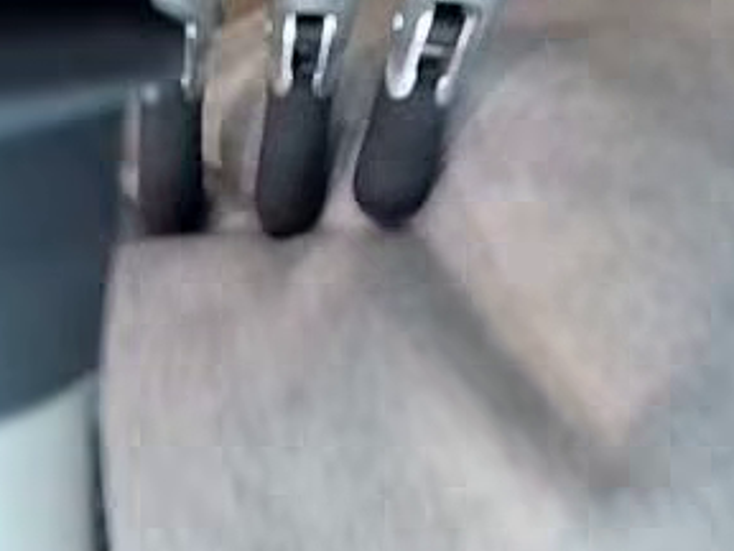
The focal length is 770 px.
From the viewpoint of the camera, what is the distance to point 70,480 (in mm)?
73

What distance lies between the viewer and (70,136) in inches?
2.31

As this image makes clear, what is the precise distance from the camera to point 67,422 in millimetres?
70

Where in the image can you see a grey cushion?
(554,475)

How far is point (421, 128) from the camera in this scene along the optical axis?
0.130 m

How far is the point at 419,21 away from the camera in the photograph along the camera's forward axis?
0.394 feet

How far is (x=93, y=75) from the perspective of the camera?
55mm

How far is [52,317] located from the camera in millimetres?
64

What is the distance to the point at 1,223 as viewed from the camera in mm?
56
